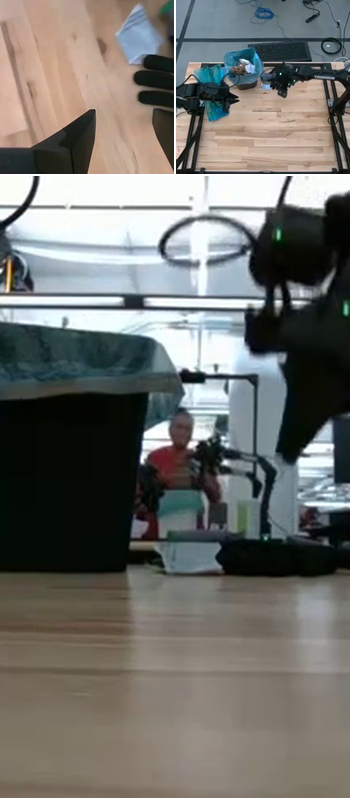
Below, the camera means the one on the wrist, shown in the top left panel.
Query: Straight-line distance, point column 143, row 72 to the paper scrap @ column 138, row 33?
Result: It's about 5.1 cm.
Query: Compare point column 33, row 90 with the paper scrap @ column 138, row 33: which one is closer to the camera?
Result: The paper scrap @ column 138, row 33 is nearer.
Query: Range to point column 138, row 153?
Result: Estimated at 20.4 cm.
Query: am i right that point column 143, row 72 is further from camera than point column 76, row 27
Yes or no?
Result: no
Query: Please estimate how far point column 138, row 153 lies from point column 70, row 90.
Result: ~12.9 cm
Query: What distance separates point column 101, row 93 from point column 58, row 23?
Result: Roughly 12.4 cm in a straight line.
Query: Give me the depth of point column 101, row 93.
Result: Roughly 22.1 cm from the viewpoint.
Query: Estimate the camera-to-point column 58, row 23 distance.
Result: About 24.3 cm.
